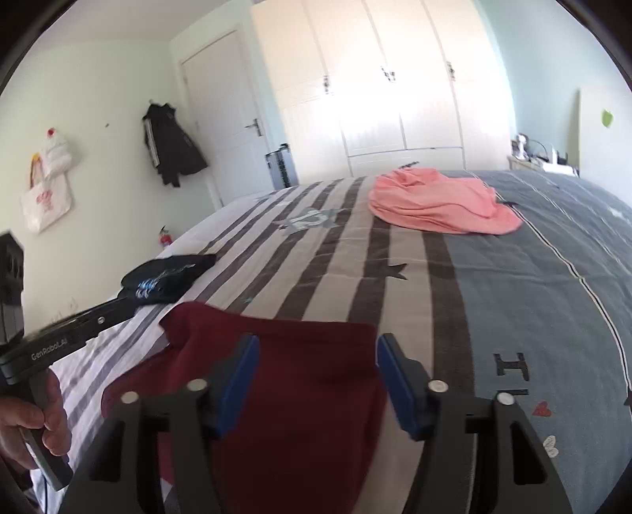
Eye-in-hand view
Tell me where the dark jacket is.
It is hanging on the wall to the left of the white door.

What is the distance between the camera and the surface at column 258, row 128, in inches?
~79.6 in

Answer this for the image: the surface at column 320, row 211 closer to the camera than the surface at column 344, row 152?
yes

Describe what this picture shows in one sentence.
A hand-held gripper with blue-tipped fingers is held over a bed with striped and grey bedding, with maroon, black and pink cloth items on it, in a bedroom with pale walls and a large wardrobe.

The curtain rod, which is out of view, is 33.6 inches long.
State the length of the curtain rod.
33.6 inches

From this vantage point, how far off is the door at column 221, row 127, in inches?
~82.0 in

Is the crumpled pink garment at column 439, row 202 more in the foreground than the surface at column 331, row 363?
no

